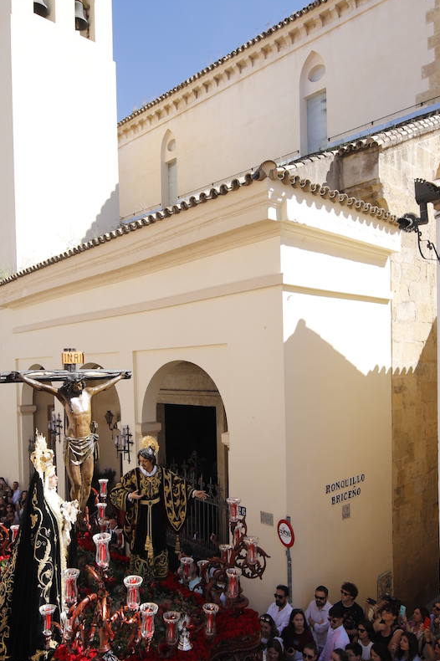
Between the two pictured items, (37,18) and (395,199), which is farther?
(37,18)

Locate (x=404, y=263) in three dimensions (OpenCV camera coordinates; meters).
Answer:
(3.03, -1.08, 9.20)

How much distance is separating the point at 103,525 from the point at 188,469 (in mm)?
5356

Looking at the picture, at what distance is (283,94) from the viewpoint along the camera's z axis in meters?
14.1

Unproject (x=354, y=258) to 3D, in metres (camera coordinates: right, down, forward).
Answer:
(1.95, -1.03, 8.13)

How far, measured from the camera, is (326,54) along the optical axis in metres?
13.1

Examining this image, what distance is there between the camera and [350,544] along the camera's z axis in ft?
24.2

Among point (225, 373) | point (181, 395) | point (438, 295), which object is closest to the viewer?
point (438, 295)

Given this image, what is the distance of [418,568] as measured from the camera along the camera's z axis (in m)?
8.91

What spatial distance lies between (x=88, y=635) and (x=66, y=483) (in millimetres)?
7865

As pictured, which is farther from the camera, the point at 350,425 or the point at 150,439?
the point at 350,425

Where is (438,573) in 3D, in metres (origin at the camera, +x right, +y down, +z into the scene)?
(4.02, 4.50, 9.88)

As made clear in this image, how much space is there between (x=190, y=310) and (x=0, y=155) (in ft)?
30.9

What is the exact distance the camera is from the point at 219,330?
751cm

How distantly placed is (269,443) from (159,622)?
8.71ft

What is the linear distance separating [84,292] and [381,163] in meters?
5.81

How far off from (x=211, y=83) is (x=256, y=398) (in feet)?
38.8

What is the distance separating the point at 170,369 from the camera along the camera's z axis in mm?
11073

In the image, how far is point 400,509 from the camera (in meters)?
8.50

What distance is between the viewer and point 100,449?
12928 millimetres

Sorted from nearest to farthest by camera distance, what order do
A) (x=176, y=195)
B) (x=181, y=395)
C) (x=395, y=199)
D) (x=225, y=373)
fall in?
(x=225, y=373), (x=395, y=199), (x=181, y=395), (x=176, y=195)

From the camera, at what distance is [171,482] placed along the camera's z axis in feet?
21.0

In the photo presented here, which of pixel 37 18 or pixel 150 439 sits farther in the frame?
pixel 37 18
